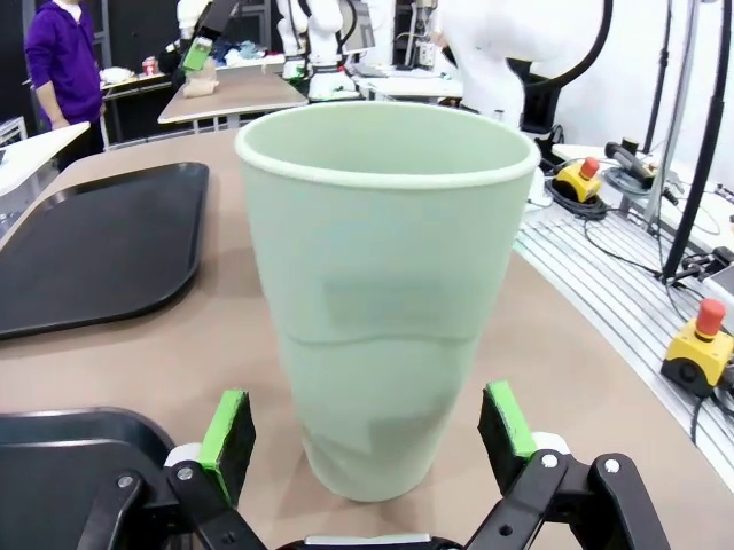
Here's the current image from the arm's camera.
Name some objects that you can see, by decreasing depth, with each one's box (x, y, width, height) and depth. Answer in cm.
1. red can: [142, 56, 15, 20], 295.3 cm
2. black tray: [0, 163, 209, 176], 36.5 cm
3. black tray: [0, 409, 173, 141], 16.8 cm
4. light green cup: [236, 102, 303, 400], 8.5 cm

